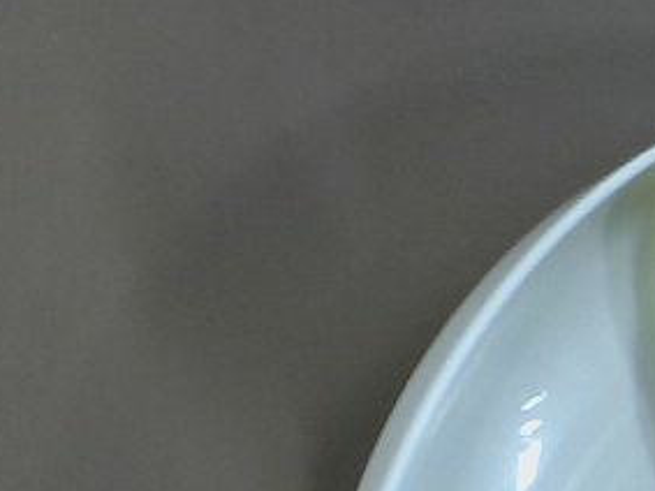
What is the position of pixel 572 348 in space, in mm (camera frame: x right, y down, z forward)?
(39, 16, 179)

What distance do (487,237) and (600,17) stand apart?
0.139 feet

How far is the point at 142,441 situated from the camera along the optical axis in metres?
0.174

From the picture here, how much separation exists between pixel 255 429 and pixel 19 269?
4.7cm

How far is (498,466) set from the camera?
0.582ft

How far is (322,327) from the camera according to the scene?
0.180m

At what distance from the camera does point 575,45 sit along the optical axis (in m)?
0.186

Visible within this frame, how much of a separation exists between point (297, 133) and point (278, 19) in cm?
1.9

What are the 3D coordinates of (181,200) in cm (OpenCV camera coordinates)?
(-2.3, -0.7, 17.1)

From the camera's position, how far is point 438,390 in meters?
0.175

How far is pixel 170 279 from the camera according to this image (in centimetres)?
17.2

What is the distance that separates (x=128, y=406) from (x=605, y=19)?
0.339 feet

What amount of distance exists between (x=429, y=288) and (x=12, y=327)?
69 mm

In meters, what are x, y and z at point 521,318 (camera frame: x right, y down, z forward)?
(0.031, 0.012, 0.177)

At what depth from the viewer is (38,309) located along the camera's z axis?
0.549 feet

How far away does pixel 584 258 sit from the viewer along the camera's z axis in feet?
0.583

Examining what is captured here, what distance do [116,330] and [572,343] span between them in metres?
0.073

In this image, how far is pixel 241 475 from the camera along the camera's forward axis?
0.179m
